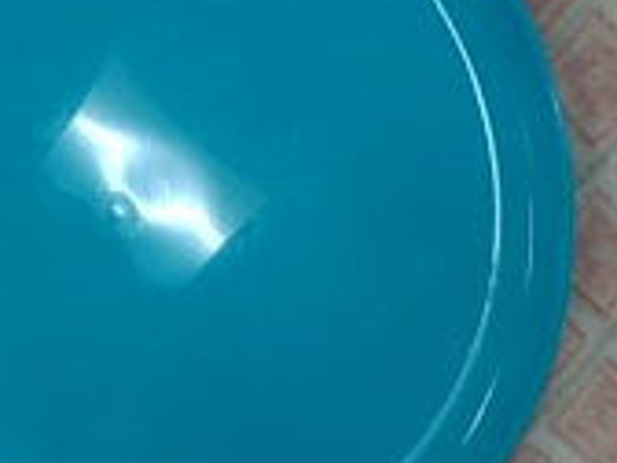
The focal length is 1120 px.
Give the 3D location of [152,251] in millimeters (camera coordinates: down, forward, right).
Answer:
(4, 222, -31)

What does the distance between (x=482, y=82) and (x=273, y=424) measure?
0.256 ft

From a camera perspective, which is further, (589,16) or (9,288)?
(9,288)

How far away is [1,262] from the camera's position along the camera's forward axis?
0.23m

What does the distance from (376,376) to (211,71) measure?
0.217ft

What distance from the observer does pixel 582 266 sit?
0.21 meters

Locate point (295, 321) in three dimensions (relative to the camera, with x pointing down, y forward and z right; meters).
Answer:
(0.018, 0.217, -0.003)

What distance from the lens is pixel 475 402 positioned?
21.0 centimetres

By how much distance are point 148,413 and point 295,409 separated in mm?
31

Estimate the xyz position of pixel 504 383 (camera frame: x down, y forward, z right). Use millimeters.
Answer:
(28, 207, 36)

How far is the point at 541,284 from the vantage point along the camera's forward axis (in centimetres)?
20.2

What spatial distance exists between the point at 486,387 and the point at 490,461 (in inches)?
0.56

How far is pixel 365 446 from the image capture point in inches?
8.57

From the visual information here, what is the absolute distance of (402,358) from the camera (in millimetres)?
213

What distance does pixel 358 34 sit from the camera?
20.5 cm

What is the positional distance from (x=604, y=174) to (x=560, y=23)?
29 millimetres

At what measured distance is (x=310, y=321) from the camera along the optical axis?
21.7 cm

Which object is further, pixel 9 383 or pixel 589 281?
pixel 9 383

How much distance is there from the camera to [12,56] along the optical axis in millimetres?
222

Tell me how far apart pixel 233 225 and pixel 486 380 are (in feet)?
0.19
